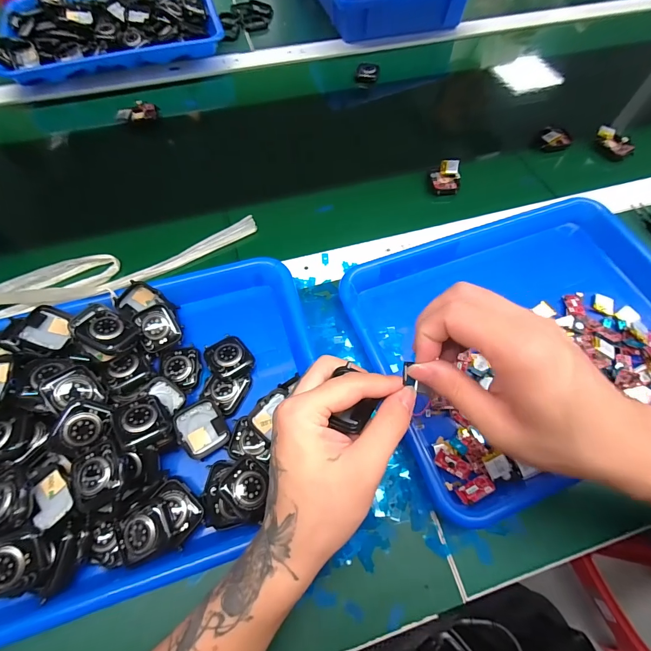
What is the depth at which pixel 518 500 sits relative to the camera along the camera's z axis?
0.271m

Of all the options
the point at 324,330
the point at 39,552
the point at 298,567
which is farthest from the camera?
the point at 324,330

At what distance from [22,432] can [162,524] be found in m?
0.137

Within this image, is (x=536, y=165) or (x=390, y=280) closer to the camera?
(x=390, y=280)

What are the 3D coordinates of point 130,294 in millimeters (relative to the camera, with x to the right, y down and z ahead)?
(-187, -29, 325)

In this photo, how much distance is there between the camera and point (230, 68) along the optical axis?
0.554 metres

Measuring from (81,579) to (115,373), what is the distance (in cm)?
15.2

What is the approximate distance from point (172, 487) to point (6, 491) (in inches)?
4.40

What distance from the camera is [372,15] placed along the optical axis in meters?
0.559

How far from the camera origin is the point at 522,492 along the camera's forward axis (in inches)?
10.82

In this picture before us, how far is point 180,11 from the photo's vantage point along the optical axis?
54.0 centimetres

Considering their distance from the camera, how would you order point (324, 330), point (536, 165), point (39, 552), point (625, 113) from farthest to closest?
point (625, 113), point (536, 165), point (324, 330), point (39, 552)

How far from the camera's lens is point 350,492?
184 millimetres

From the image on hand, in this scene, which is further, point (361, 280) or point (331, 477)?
point (361, 280)

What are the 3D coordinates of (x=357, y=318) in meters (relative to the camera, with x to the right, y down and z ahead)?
(0.030, -0.006, 0.326)

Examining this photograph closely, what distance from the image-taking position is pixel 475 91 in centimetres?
103.9

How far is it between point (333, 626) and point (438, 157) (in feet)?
3.949

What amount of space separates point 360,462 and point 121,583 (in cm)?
20.2

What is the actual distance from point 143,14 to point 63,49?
0.433 ft

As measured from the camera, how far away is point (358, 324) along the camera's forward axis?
0.322m

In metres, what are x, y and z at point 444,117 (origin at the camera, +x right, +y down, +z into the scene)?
(0.376, -0.658, 1.075)

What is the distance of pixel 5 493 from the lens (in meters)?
0.243

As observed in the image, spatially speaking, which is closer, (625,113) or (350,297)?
(350,297)
